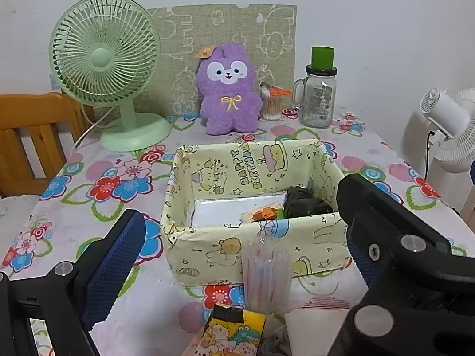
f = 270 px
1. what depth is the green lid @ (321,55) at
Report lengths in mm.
Around 564 mm.
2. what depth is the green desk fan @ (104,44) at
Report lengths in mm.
Around 401 mm.
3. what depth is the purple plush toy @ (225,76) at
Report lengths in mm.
Around 593 mm.
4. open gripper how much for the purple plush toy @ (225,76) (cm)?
Around 12 cm.
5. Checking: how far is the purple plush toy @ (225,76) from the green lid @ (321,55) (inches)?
Around 9 in.
